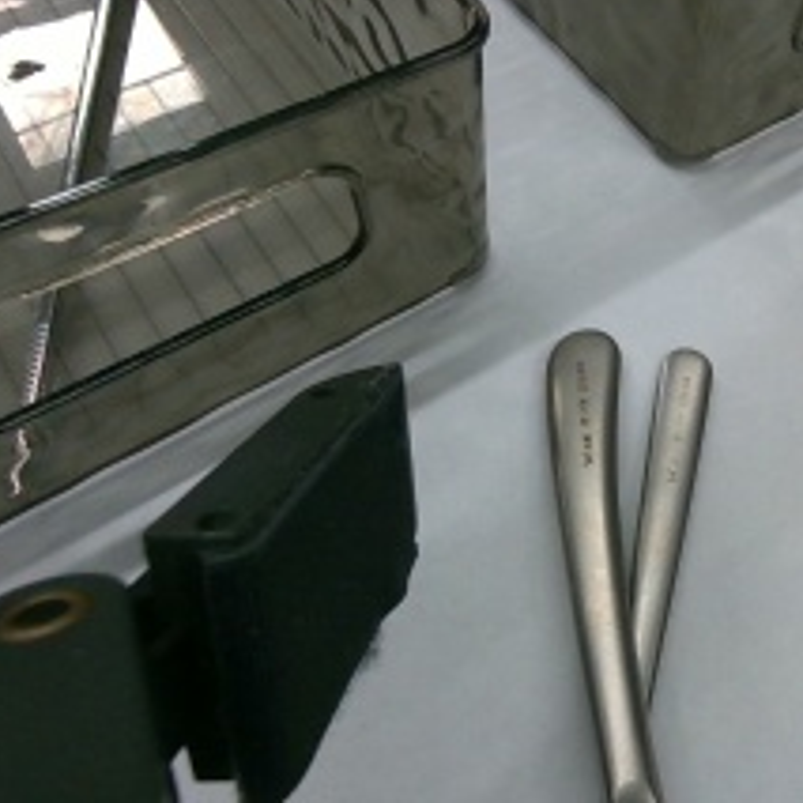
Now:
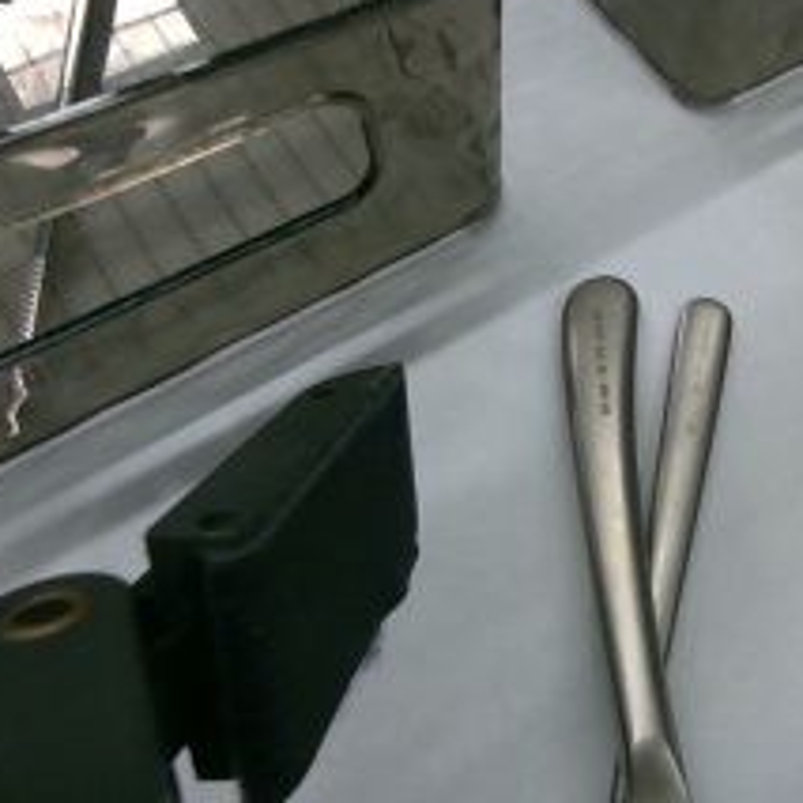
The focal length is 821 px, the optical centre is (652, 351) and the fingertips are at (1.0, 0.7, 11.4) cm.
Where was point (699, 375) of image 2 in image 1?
[679, 424]
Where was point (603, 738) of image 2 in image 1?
[588, 782]
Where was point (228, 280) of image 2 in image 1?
[224, 341]
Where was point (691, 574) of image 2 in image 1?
[673, 619]
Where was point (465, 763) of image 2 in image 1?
out of view
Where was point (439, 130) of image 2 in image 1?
[428, 194]
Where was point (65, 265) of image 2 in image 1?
[69, 329]
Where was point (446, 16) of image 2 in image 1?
[432, 91]
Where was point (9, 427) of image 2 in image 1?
[11, 487]
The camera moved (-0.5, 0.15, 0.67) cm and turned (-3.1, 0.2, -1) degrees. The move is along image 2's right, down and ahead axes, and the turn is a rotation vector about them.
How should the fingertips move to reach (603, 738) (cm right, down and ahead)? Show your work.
Match in image 1: (588, 782)
Lens distortion: small
With the camera's turn undone = (588, 782) rotated by (3.1, -0.2, 1) degrees = (580, 726)
Disparity in x = 580 − 603 = -23 px
Pixels from centre = 580 − 652 = -72 px
Depth = (focal length × move right − pixels from centre × move ahead) / disparity = (821 × (-0.5) − (-72) × 0.67) / (-23) = (-410.5 − (-48.24)) / (-23) = -362.26 / (-23) = 15.8 cm
Right of the camera = (x − centre x) × depth / focal length = (603 − 652) × 15.8 / 821 = -0.9 cm
Down from the camera = (y − centre y) × depth / focal length = (738 − 351) × 15.8 / 821 = 7.4 cm
Offset = (right, down, depth) − fingertips = (-0.9, 7.4, 15.8) − (1.0, 0.7, 11.4) = (-1.9, 6.7, 4.4) cm
Between the fingers? no
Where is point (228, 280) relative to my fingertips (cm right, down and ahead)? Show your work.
Match in image 1: (224, 341)
Lens distortion: small
With the camera's turn undone = (224, 341) rotated by (3.1, -0.2, 1) degrees = (220, 289)
Disparity in y = 289 − 280 = 9 px, too small to triangulate
Depth by eye ≈ 16.4 cm
Right of the camera = (x − centre x) × depth / focal length = (228 − 652) × 16.4 / 821 = -8.5 cm
Down from the camera = (y − centre y) × depth / focal length = (280 − 351) × 16.4 / 821 = -1.4 cm
Offset = (right, down, depth) − fingertips = (-8.5, -1.4, 16.4) − (1.0, 0.7, 11.4) = (-9.5, -2.1, 5.0) cm
Between the fingers? no
